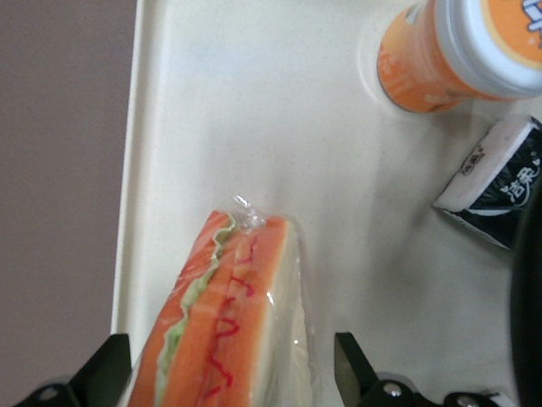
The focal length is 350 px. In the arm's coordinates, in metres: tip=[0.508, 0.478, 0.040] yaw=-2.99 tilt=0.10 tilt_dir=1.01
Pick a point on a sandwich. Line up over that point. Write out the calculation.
Sandwich: pixel (226, 334)
Where the gripper would land: (245, 294)
Offset right in the image ~ 0.001 m
Offset up in the image ~ 0.019 m (measured in the arm's xy plane; from this camera angle, the point appears below the landing spot)
Image right, in the arm's axes = (cos(yaw), sin(yaw)) = (cos(-2.99), sin(-2.99)) = (-0.989, -0.151)
Image up, in the arm's axes = (-sin(yaw), cos(yaw)) = (0.151, -0.989)
Move = offset right * image right + offset up * image up = 0.001 * (-0.989, -0.151) + 0.019 * (0.151, -0.989) = (0.002, -0.019) m
Goal = tip + move = (0.508, 0.478) + (0.002, -0.019) = (0.510, 0.459) m
Distance to move = sqrt(0.002**2 + (-0.019)**2) = 0.019 m
Lined up to begin with (within 0.02 m)? 0.019 < 0.02, so yes
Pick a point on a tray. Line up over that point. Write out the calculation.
Tray: pixel (236, 117)
Where the gripper would land: (245, 294)
Offset right in the image ~ -0.002 m
Offset up in the image ~ 0.098 m
Image right, in the arm's axes = (cos(yaw), sin(yaw)) = (cos(-2.99), sin(-2.99)) = (-0.989, -0.151)
Image up, in the arm's axes = (-sin(yaw), cos(yaw)) = (0.151, -0.989)
Move = offset right * image right + offset up * image up = -0.002 * (-0.989, -0.151) + 0.098 * (0.151, -0.989) = (0.017, -0.097) m
Goal = tip + move = (0.508, 0.478) + (0.017, -0.097) = (0.525, 0.381) m
Distance to move = sqrt(0.017**2 + (-0.097)**2) = 0.098 m
Lined up to begin with (within 0.02 m)? 0.098 >= 0.02, so no
